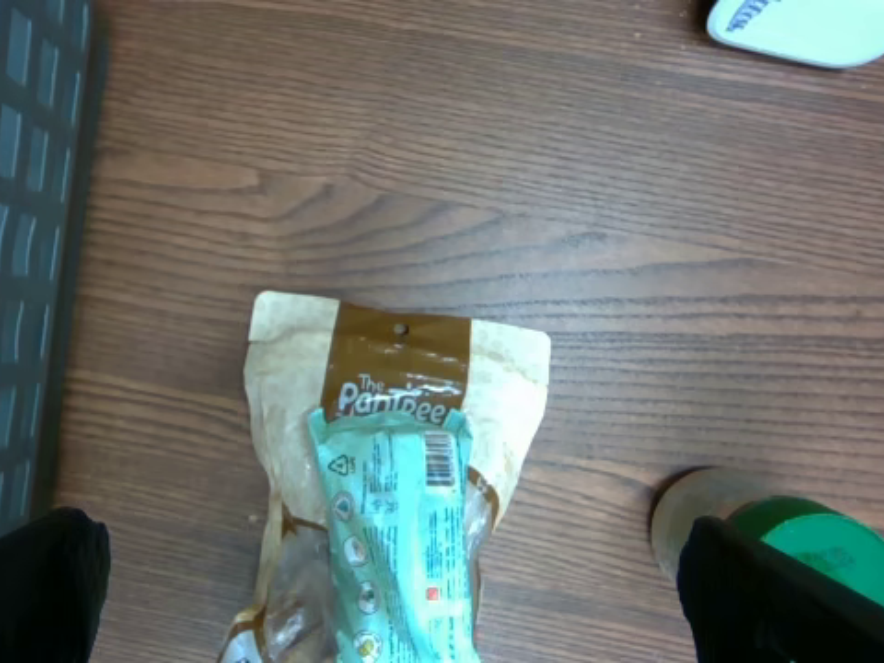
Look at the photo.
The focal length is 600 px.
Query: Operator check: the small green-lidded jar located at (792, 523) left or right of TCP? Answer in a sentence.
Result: With the gripper as reference, the small green-lidded jar located at (792, 523) sits to the right.
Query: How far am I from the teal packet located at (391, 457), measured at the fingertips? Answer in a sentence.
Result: The teal packet located at (391, 457) sits 17.2 centimeters from the gripper's fingertips.
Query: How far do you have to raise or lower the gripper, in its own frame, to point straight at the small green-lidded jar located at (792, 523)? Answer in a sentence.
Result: For the arm to point straight at the small green-lidded jar located at (792, 523), its up/down shift in the tool frame is 9.4 centimeters down.
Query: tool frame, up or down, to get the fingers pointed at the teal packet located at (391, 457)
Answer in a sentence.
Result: In the gripper's frame, the vertical direction toward the teal packet located at (391, 457) is down.
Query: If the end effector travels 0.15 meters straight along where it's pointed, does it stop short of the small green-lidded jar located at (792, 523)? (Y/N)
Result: N
